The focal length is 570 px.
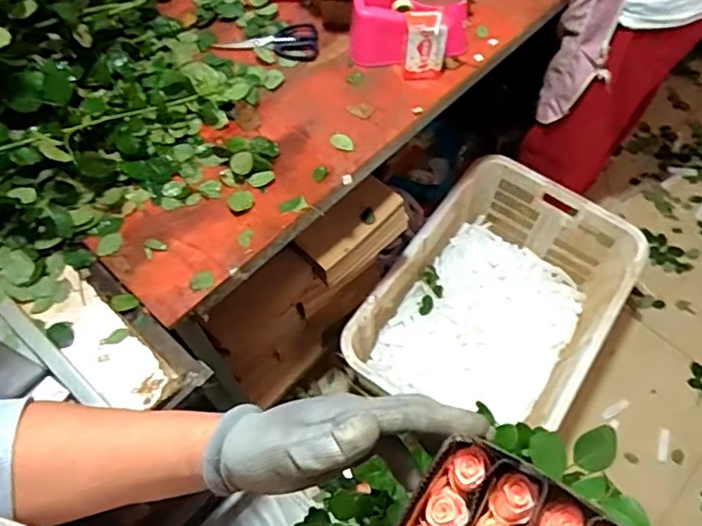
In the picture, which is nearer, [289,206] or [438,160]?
[289,206]

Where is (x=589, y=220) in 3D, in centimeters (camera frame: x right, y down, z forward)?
(59.1, -10.5, 138.4)

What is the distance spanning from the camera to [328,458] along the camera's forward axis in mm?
324

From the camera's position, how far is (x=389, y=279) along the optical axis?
1.27 metres

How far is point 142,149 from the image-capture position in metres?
0.86

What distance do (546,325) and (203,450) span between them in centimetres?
122.5

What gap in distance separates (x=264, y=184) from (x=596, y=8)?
0.72 metres

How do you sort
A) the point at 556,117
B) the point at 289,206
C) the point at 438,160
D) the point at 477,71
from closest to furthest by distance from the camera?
the point at 289,206 → the point at 477,71 → the point at 556,117 → the point at 438,160

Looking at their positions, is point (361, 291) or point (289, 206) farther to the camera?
point (361, 291)

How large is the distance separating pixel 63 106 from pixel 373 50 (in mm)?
471

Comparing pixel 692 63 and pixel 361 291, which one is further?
pixel 692 63

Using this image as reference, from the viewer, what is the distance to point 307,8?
1.02 meters

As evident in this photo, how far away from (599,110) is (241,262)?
0.94 m

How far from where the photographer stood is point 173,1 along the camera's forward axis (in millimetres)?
984

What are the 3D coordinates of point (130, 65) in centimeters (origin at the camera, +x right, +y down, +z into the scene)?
(-33.0, -29.6, 87.6)

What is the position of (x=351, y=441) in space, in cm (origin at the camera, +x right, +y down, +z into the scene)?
(0.1, 10.0, 32.0)

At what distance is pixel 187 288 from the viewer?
2.556 feet

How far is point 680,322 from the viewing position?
5.186 feet

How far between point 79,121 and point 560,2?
2.851ft

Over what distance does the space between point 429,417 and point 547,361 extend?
113.8 centimetres

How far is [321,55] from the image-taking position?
974mm

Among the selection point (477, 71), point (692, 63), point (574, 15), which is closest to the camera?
point (477, 71)

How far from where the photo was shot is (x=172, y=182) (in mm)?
843
